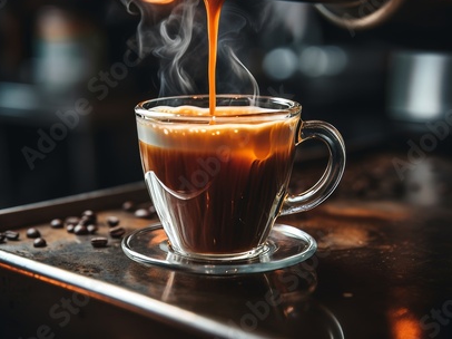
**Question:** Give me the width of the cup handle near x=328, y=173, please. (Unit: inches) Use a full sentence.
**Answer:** The breadth of the cup handle near x=328, y=173 is about 1.1 in.

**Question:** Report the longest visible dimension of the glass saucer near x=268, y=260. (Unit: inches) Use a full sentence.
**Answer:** The longest measurement of the glass saucer near x=268, y=260 is around 3.7 in.

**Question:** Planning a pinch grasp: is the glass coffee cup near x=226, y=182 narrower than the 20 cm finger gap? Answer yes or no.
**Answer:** Yes.

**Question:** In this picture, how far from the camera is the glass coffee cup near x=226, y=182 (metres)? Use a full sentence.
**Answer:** Seen from the camera, the glass coffee cup near x=226, y=182 lies at a depth of 0.508 m.

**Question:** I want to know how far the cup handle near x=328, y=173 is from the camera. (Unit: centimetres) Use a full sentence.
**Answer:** The cup handle near x=328, y=173 lies at roughly 53.7 cm from the camera.

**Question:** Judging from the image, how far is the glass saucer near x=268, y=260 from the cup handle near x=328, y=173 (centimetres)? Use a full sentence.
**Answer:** The direct distance between the glass saucer near x=268, y=260 and the cup handle near x=328, y=173 works out to 6.3 cm.

